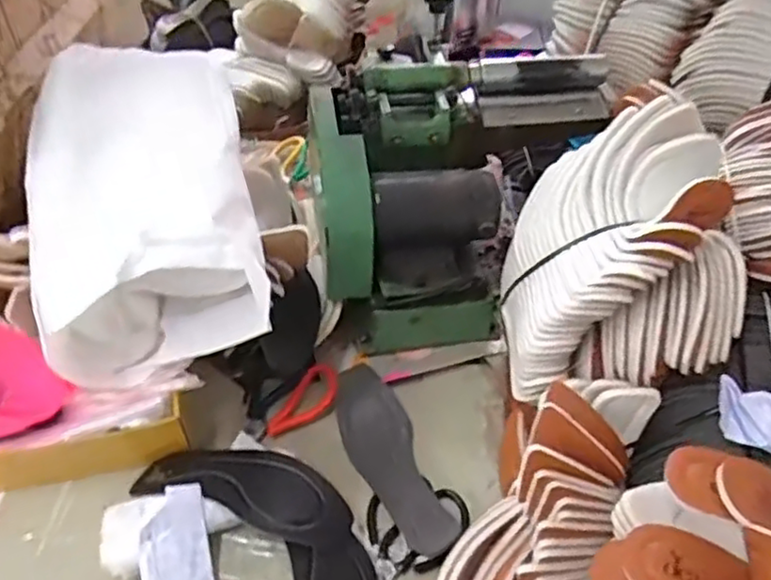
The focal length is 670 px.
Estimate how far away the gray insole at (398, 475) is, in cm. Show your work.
Edges: (346, 370), (436, 555)
Physical size ≈ 22.7 cm
Apparent size = sqrt((436 - 346)^2 + (555 - 370)^2) = 206 px
Depth = focal length * physical size / apparent size = 670 * 22.7 / 206 = 73.8 cm
